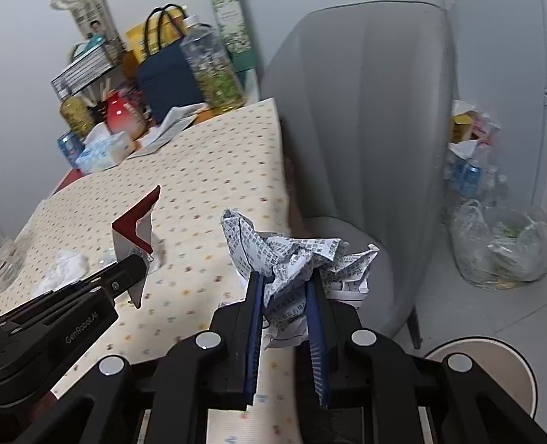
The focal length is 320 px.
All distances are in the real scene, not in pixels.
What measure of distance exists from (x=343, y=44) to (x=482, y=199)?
0.734 meters

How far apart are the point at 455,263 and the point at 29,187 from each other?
6.188ft

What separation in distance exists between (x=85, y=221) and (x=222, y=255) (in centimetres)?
35.2

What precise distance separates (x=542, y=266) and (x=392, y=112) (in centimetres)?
73.0

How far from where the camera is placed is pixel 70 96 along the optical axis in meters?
0.814

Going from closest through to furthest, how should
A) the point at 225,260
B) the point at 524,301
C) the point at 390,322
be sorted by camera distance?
the point at 225,260, the point at 390,322, the point at 524,301

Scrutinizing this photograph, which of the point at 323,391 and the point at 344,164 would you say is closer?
the point at 323,391

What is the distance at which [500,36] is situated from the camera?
638 millimetres

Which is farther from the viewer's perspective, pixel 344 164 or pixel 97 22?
pixel 97 22

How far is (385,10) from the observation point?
42.4 centimetres

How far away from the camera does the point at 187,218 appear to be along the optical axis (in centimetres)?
41.4

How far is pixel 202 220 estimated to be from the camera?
0.399 m

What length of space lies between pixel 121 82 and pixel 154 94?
12.73 inches

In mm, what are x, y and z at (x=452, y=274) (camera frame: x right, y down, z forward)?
(612, 193, 965)

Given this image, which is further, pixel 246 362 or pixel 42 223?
pixel 42 223

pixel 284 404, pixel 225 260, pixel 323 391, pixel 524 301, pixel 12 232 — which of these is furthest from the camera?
pixel 12 232

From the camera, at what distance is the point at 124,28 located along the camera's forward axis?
2.865 ft

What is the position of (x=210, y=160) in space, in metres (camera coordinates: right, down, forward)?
(-0.106, -0.101, 0.519)

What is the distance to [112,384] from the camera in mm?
60

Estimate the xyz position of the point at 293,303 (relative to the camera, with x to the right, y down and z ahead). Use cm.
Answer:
(0.8, 3.2, 12.2)

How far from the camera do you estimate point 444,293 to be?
93.0 cm

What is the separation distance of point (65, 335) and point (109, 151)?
0.648m

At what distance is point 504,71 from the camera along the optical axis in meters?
0.702
